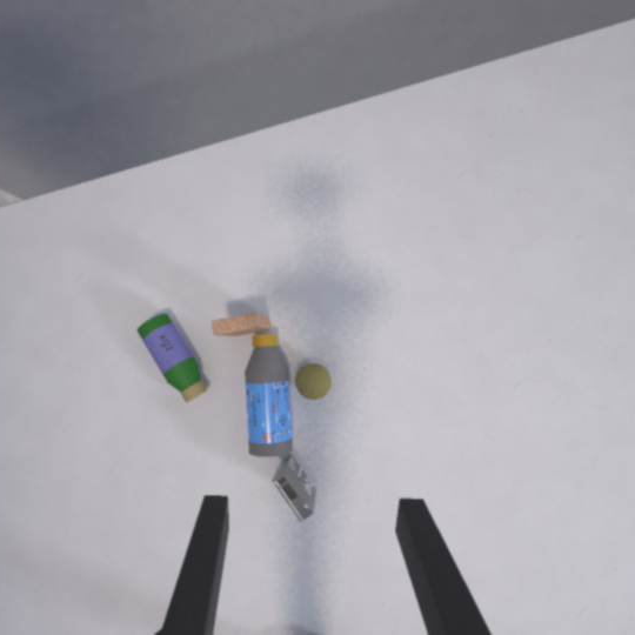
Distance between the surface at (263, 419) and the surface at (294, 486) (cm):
7.7
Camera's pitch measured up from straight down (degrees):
4
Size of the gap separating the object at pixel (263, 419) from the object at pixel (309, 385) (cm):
0.8
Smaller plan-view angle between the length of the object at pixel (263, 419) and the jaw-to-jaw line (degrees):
86
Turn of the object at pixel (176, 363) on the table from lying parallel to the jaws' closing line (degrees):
56
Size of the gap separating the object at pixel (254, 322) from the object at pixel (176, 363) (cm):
5.3
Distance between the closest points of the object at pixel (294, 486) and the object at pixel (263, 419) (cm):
1.0
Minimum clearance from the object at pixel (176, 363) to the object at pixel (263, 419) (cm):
5.0
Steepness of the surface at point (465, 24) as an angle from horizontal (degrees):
90
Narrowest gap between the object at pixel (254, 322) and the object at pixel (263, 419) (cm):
0.5
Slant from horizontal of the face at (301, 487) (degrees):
89
